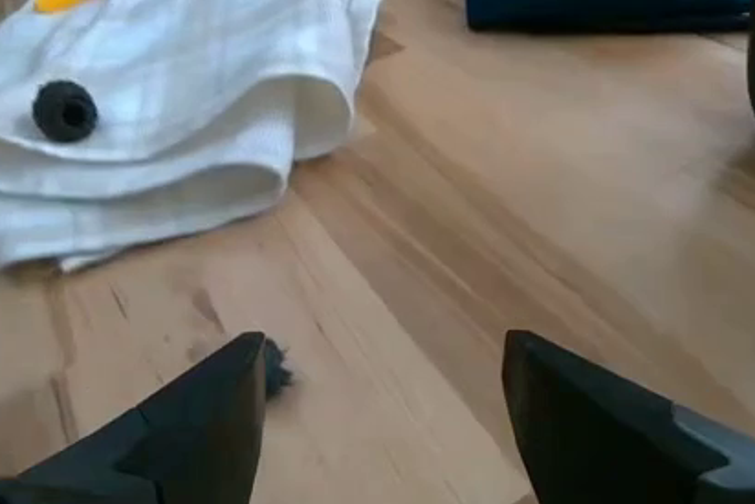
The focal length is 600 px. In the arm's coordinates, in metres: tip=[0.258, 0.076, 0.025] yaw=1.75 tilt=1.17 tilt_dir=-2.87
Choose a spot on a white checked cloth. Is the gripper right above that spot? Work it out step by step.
White checked cloth: at (217, 52)
Spot straight below the gripper: (423, 463)
Error right in the image ≈ -0.067 m
Error up in the image ≈ 0.185 m
Image right, in the arm's axes = (cos(yaw), sin(yaw)) = (cos(1.75), sin(1.75)) = (-0.178, 0.984)
Image up, in the arm's axes = (-sin(yaw), cos(yaw)) = (-0.984, -0.178)
Move = error right × image right + error up × image up = -0.067 × (-0.178, 0.984) + 0.185 × (-0.984, -0.178) = (-0.170, -0.099) m
Goal = tip + move = (0.258, 0.076) + (-0.170, -0.099) = (0.088, -0.023) m
Distance to move = √((-0.170)² + (-0.099)²) = 0.197 m
Lined up (within 0.02 m)? 0.197 ≥ 0.02, so no
